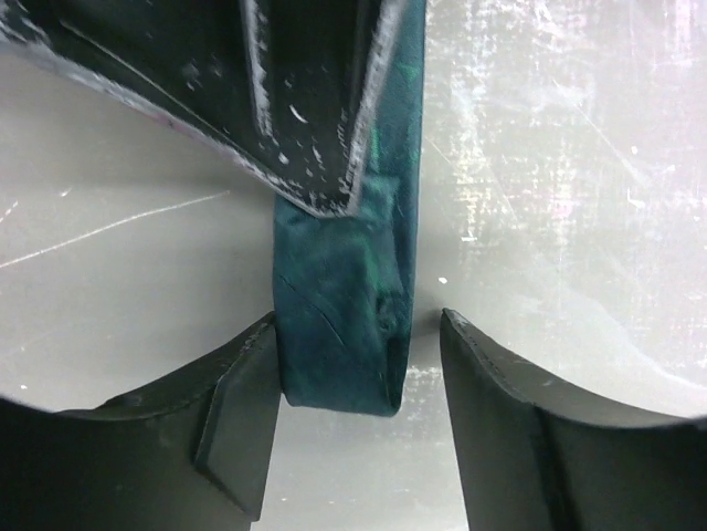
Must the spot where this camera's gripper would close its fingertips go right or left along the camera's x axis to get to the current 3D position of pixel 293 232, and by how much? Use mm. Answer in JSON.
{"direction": "left", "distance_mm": 20}

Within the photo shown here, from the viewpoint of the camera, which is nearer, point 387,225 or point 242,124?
point 242,124

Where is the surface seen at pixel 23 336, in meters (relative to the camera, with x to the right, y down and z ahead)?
(-0.123, 0.026, 0.157)

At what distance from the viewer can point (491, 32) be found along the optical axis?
5.04 inches

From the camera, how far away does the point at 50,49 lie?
0.068m

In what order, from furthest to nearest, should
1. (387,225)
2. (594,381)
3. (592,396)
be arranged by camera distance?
1. (594,381)
2. (387,225)
3. (592,396)

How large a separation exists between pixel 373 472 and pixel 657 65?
0.557 ft

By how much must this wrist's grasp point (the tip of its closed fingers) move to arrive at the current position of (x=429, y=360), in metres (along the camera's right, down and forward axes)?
(0.024, 0.015, 0.007)

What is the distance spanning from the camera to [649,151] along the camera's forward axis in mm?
135

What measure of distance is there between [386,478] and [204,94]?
150 millimetres

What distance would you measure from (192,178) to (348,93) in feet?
0.233

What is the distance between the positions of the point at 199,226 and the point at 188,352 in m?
0.047

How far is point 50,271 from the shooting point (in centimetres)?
15.0

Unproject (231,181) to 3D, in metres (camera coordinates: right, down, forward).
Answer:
(-0.042, -0.028, 0.141)

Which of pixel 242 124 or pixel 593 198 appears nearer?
pixel 242 124

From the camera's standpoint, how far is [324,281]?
0.412 ft

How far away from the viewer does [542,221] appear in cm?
14.2

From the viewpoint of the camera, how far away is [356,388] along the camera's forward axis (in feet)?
0.439

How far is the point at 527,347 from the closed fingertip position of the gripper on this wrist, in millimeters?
60

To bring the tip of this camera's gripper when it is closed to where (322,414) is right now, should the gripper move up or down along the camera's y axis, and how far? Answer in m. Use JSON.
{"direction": "down", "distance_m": 0.037}

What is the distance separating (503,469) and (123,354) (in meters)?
0.137

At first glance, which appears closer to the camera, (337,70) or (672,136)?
(337,70)

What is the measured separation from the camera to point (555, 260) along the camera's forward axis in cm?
14.5

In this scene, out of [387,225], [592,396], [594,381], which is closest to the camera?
[592,396]

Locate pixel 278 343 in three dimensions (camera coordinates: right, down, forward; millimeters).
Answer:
(-25, 24, 132)

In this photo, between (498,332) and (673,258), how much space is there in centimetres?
6.3

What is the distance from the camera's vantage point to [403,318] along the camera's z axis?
5.01 inches
